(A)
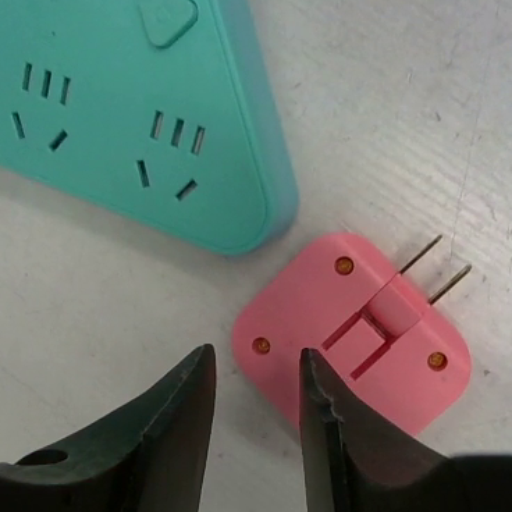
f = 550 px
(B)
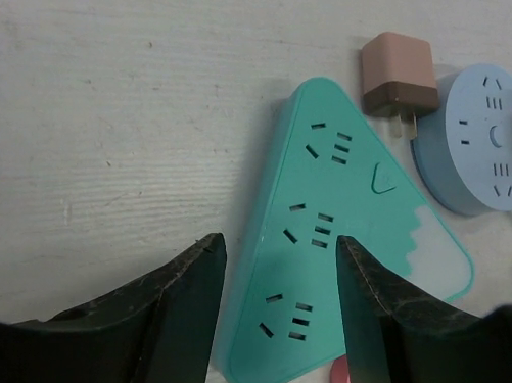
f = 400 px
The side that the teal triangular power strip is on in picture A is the left.
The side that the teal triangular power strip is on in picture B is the right.
